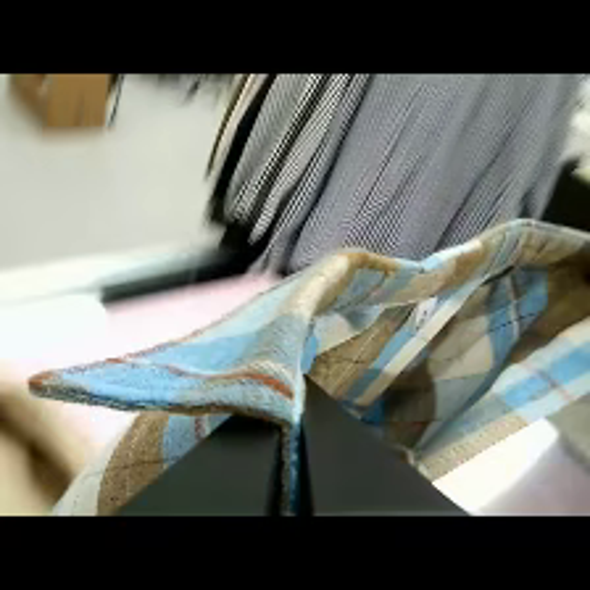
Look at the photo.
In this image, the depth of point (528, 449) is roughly 41.3 inches.
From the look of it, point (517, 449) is 41.0 inches from the camera.
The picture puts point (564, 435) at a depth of 43.1 inches.
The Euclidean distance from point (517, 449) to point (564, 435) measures 4.5 inches.
